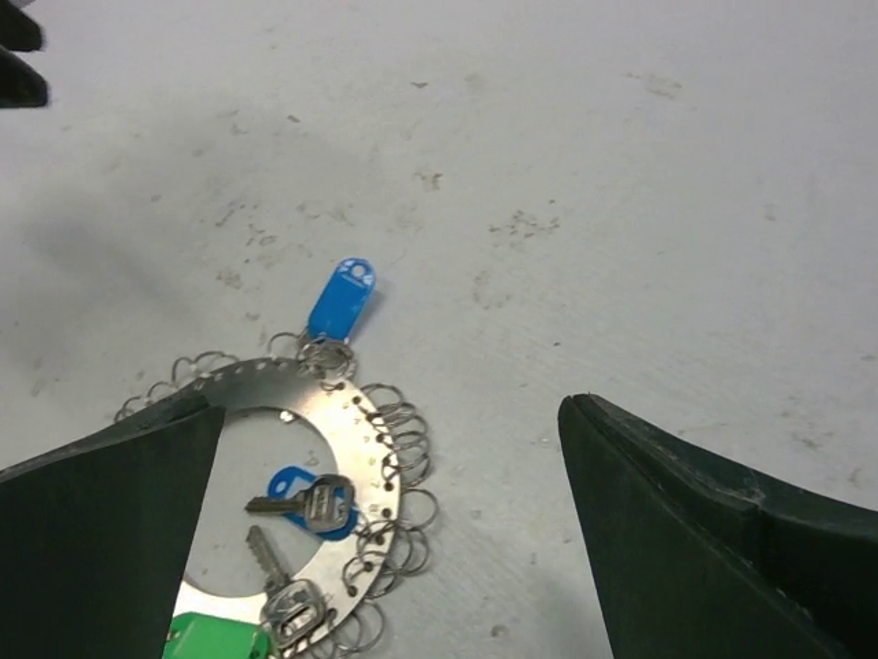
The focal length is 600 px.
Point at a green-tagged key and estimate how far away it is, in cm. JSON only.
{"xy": [216, 632], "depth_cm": 23.7}
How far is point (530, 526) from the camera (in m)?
0.250
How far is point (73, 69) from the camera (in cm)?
51.8
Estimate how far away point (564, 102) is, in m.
0.387
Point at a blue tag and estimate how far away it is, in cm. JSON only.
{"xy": [349, 288], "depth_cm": 31.0}
